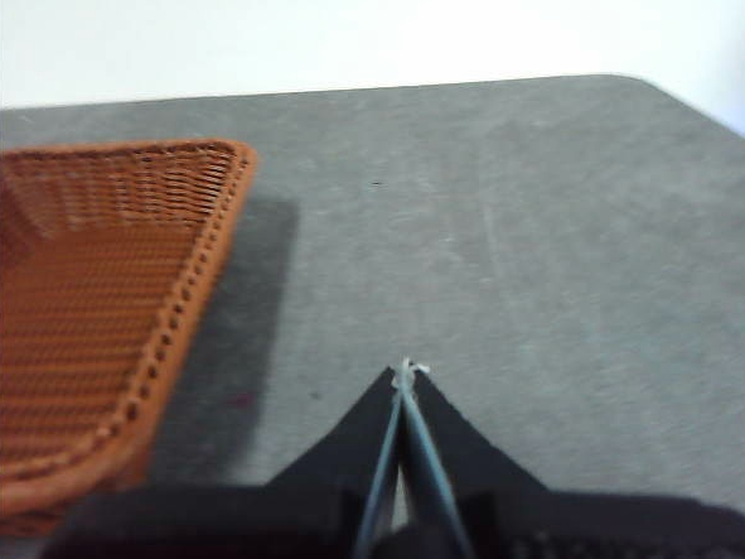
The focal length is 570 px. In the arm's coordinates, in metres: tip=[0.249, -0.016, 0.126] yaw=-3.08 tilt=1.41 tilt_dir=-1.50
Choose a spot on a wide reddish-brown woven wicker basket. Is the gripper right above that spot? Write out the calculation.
Wide reddish-brown woven wicker basket: at (96, 311)
Where the gripper would land: below the picture
Gap right in the picture ≈ -0.187 m
Gap up in the picture ≈ 0.176 m
Picture right, in the arm's axes = (cos(yaw), sin(yaw)) = (cos(-3.08), sin(-3.08)) = (-0.998, -0.062)
Picture up, in the arm's axes = (-sin(yaw), cos(yaw)) = (0.062, -0.998)
Move = gap right × picture right + gap up × picture up = -0.187 × (-0.998, -0.062) + 0.176 × (0.062, -0.998) = (0.198, -0.164) m
New position = tip + move = (0.249, -0.016) + (0.198, -0.164) = (0.447, -0.180) m
Length of the move = √(0.198² + (-0.164)²) = 0.257 m
Lined up (within 0.02 m)? 0.257 ≥ 0.02, so no
